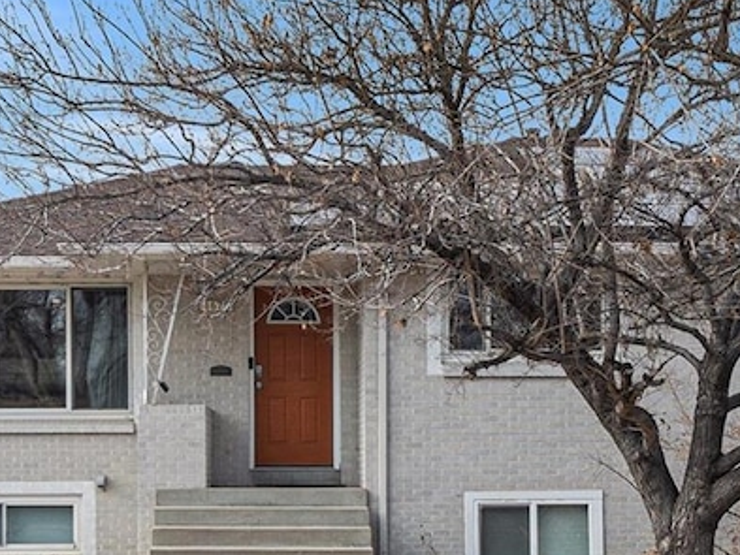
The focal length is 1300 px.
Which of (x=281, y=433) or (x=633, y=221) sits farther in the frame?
(x=281, y=433)

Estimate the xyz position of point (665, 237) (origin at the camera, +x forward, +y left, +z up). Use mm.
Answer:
(6419, -1456, 193)

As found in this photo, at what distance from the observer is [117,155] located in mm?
6748

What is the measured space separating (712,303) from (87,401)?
8343 mm

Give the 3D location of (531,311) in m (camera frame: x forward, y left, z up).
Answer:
(6.81, -0.85, -0.18)

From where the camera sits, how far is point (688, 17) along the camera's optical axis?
6.23 m

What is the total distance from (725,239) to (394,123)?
1682 millimetres

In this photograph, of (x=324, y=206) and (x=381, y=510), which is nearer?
(x=324, y=206)

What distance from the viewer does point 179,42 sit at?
6.71m

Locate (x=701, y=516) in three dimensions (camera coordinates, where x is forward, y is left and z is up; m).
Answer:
(7.22, -1.85, -1.33)

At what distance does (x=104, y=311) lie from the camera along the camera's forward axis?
13610 millimetres

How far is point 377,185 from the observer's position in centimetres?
635

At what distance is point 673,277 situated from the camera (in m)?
6.62

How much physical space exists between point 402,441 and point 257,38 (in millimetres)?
7028

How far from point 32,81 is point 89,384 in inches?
286

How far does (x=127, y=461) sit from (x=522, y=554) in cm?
410

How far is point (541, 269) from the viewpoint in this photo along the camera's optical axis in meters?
6.34

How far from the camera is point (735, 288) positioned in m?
6.70

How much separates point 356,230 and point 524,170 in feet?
2.86

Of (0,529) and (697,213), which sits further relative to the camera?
(0,529)

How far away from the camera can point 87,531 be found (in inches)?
516
